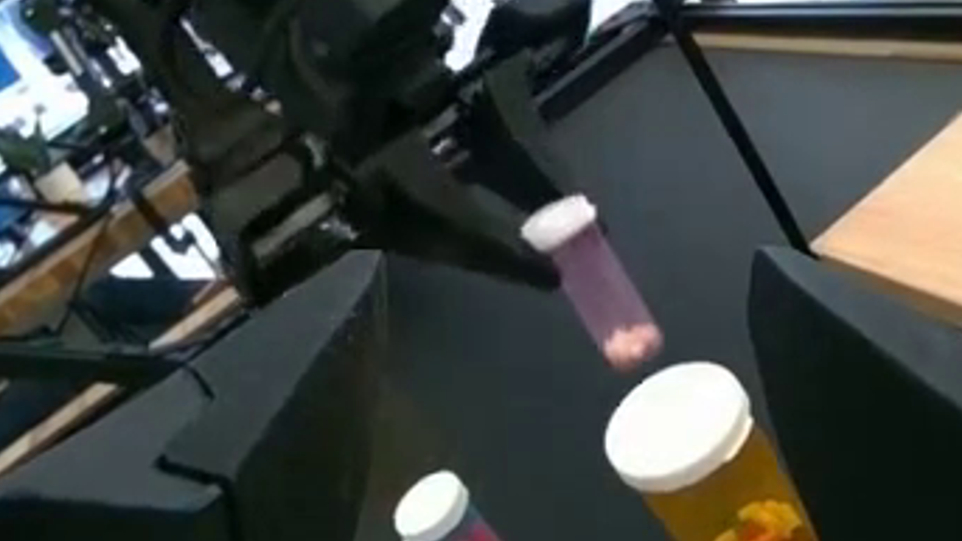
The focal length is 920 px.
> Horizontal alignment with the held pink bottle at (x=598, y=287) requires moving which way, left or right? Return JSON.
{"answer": "right"}
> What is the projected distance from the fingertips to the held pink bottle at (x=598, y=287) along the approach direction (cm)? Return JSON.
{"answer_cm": 18.0}
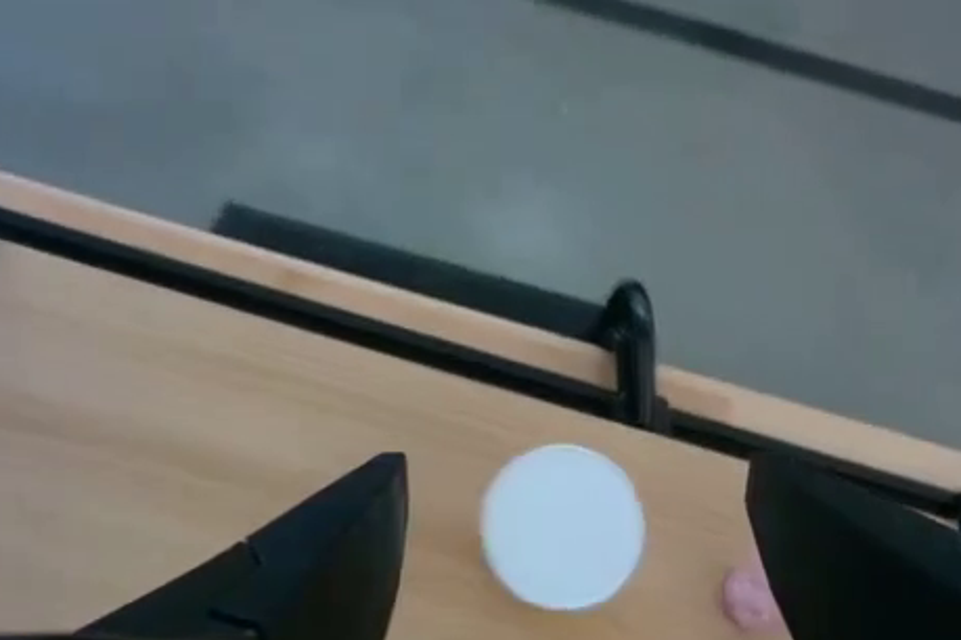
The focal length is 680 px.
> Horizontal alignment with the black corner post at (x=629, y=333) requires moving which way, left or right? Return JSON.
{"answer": "right"}
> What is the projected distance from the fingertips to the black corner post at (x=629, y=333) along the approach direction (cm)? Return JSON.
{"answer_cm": 18.5}
